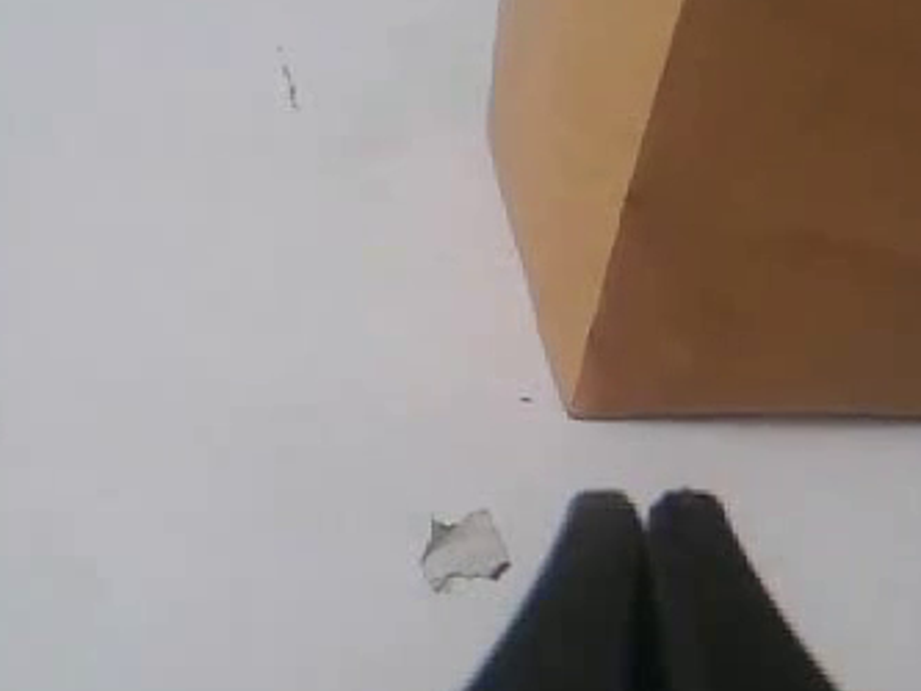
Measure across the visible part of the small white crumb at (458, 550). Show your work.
Actual size ≈ 1.9 cm
Edges: (422, 559), (502, 540)
Size in pixels = √((502 − 422)² + (559 − 540)²) = 82 px
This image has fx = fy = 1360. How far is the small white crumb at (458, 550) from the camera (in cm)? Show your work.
Depth = focal length × actual size / size in pixels = 1360 × 1.9 / 82 = 31.5 cm
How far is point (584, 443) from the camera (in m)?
0.347
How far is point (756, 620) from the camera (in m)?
0.093
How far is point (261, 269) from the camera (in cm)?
38.1
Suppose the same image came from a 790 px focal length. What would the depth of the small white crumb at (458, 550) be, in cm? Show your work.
Depth = focal length × actual size / size in pixels = 790 × 1.9 / 82 = 18.3 cm
